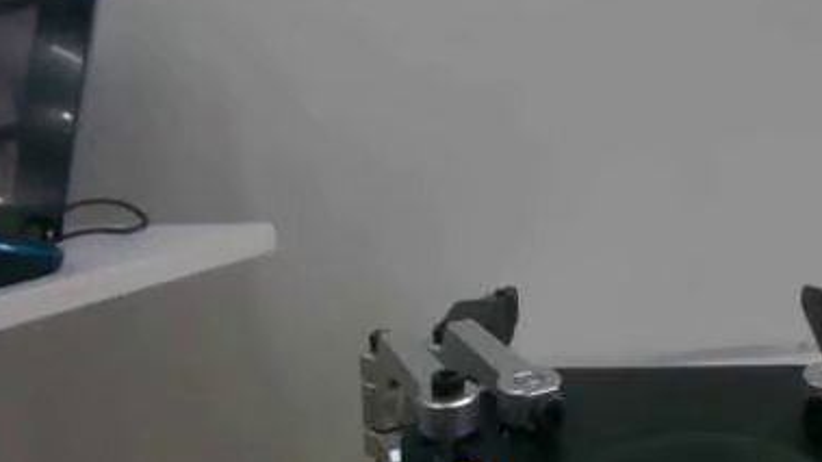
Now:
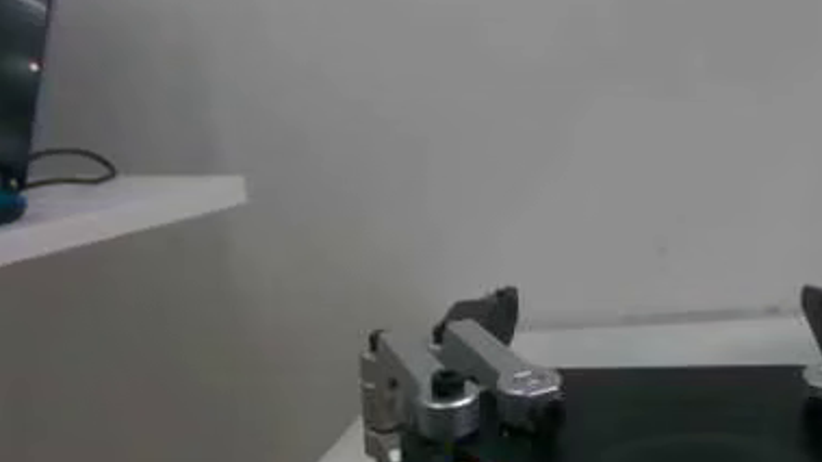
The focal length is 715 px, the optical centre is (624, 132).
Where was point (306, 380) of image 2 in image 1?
[334, 425]
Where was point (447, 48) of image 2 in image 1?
[469, 90]
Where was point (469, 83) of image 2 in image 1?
[491, 123]
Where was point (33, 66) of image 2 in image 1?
[69, 118]
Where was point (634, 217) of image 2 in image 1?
[659, 254]
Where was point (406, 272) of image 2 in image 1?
[432, 314]
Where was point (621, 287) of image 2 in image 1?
[647, 325]
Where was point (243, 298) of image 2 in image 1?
[271, 343]
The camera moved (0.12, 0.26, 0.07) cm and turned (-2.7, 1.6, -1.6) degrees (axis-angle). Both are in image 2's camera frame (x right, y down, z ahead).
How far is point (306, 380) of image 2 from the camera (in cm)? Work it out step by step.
In image 1: (334, 425)
Lens distortion: small
Without the rotation = (334, 425) rotated by (2.7, -1.6, 1.6) degrees = (308, 381)
Shift in x = 308 - 306 = 2 px, too small to triangulate
Depth by eye ~ 79.5 cm
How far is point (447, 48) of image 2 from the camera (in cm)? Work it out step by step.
In image 1: (469, 90)
Lens distortion: small
Without the rotation = (469, 90) rotated by (2.7, -1.6, 1.6) degrees = (449, 51)
Shift in y = 51 - 48 = 3 px, too small to triangulate
Depth by eye ~ 72.3 cm
